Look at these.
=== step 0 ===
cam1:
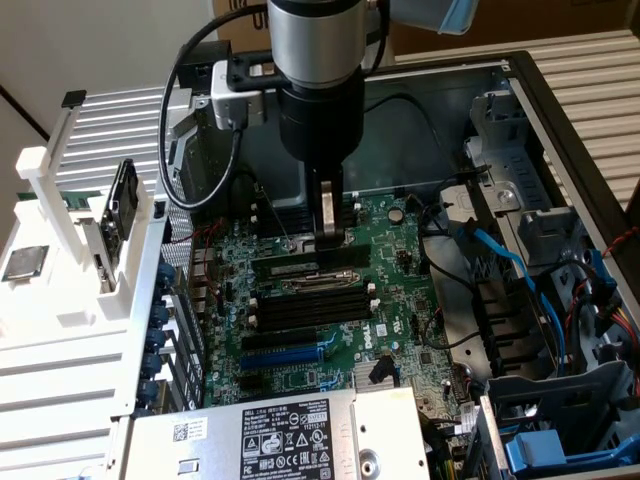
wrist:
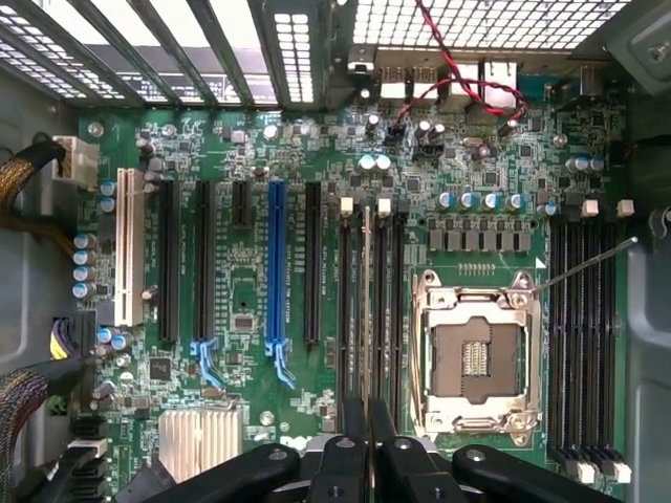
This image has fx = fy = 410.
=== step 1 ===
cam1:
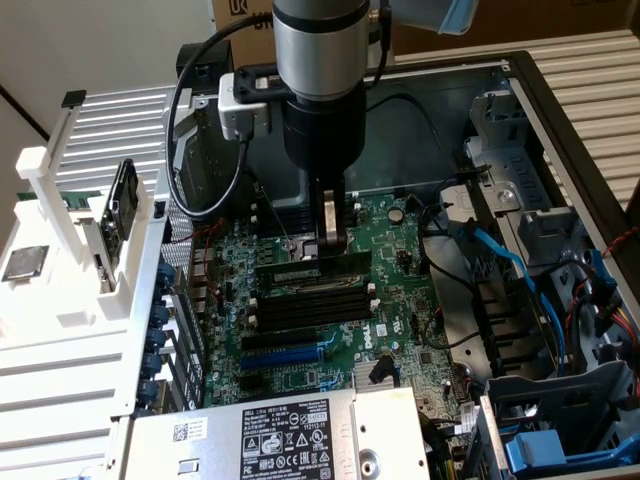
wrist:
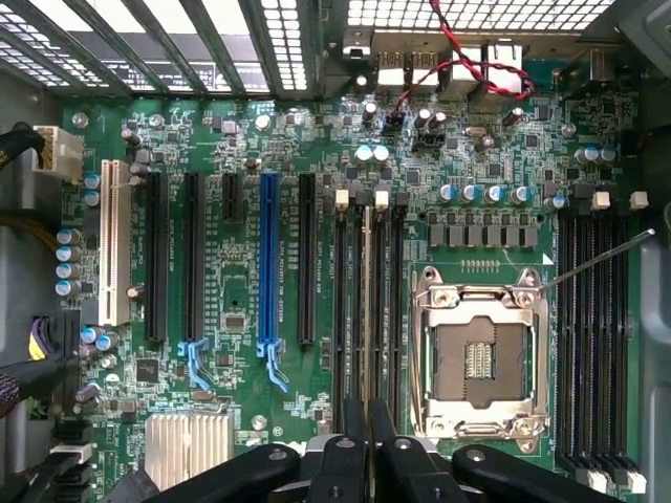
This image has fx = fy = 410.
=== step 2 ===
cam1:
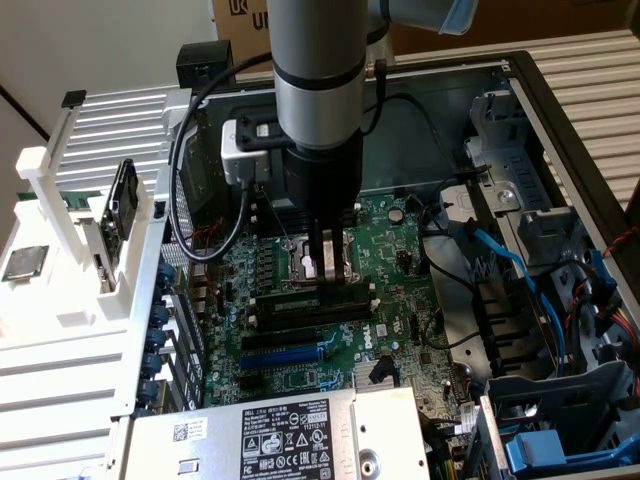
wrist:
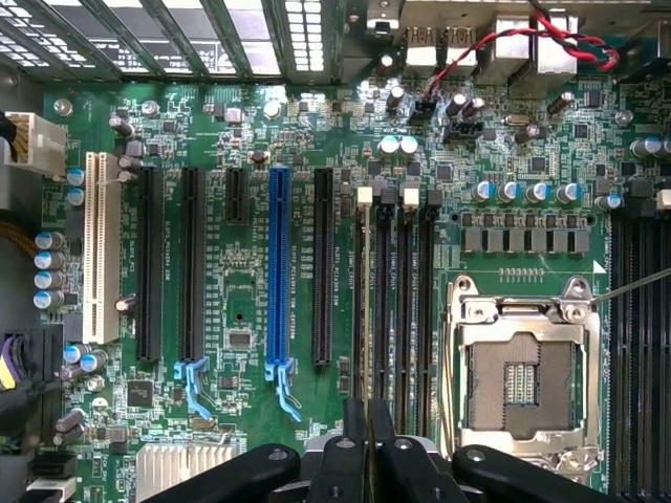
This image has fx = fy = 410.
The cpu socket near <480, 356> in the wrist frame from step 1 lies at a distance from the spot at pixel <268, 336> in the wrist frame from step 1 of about 0.117 m.
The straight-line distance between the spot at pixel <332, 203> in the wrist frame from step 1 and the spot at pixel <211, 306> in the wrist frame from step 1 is 0.088 m.
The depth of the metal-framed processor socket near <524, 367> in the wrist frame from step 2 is 0.198 m.
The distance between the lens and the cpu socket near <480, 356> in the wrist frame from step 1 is 0.229 m.
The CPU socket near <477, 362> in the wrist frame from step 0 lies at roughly 0.242 m from the camera.
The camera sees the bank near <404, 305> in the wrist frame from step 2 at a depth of 0.198 m.
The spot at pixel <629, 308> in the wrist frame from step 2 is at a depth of 0.199 m.
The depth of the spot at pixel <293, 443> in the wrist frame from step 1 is 0.228 m.
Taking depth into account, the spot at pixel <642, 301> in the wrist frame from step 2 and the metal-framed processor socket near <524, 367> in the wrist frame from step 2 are 0.066 m apart.
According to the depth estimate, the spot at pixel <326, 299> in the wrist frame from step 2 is 0.197 m from the camera.
